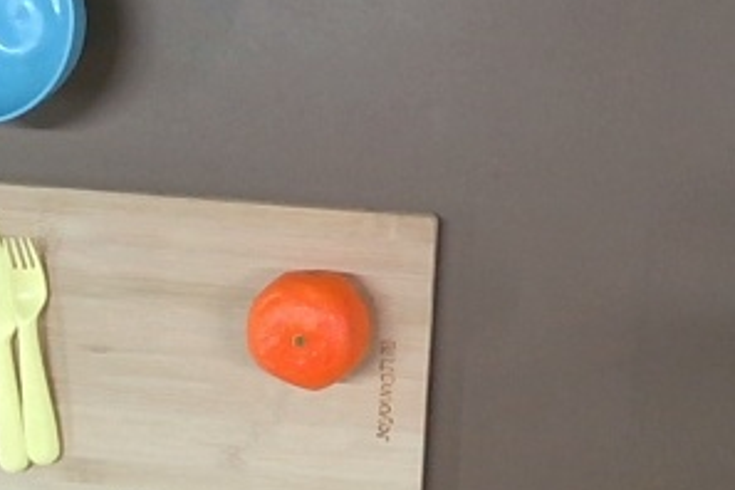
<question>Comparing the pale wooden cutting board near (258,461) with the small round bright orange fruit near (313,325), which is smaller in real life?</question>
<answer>the small round bright orange fruit</answer>
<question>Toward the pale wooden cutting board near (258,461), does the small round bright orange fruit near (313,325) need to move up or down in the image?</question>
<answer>down</answer>
